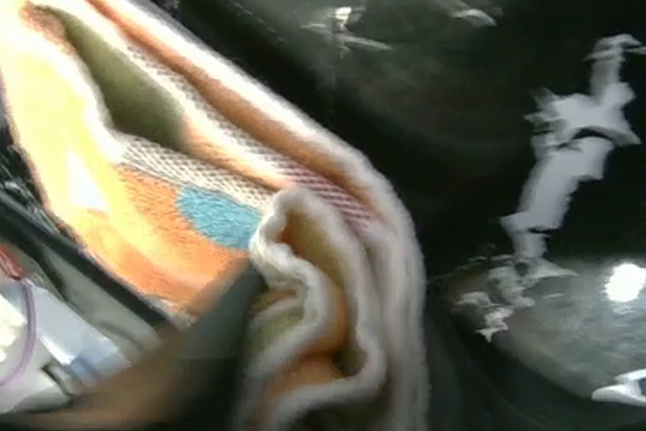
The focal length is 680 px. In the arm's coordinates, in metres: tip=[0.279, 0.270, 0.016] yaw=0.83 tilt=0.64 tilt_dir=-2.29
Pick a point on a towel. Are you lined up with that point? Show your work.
Towel: at (179, 170)
Going straight down, the gripper lands at: (357, 237)
Error right in the picture ~ -0.024 m
Error up in the picture ~ 0.029 m
Picture right, in the arm's axes = (cos(yaw), sin(yaw)) = (cos(0.83), sin(0.83)) = (0.675, 0.738)
Picture up, in the arm's axes = (-sin(yaw), cos(yaw)) = (-0.738, 0.675)
Move = error right * picture right + error up * picture up = -0.024 * (0.675, 0.738) + 0.029 * (-0.738, 0.675) = (-0.038, 0.002) m
Goal = tip + move = (0.279, 0.270) + (-0.038, 0.002) = (0.241, 0.272) m
Distance to move = sqrt((-0.038)**2 + 0.002**2) = 0.038 m
Lined up (within 0.02 m)? 0.038 >= 0.02, so no
